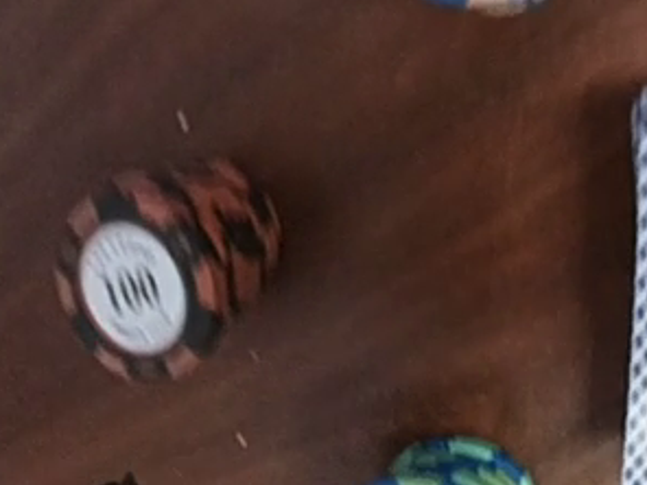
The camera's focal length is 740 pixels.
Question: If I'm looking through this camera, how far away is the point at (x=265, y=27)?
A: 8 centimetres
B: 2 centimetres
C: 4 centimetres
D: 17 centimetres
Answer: D

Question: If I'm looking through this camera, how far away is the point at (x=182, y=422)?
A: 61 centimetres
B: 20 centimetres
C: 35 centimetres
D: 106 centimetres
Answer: B

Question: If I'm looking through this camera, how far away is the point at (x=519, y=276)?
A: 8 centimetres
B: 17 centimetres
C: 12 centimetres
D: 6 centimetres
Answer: B

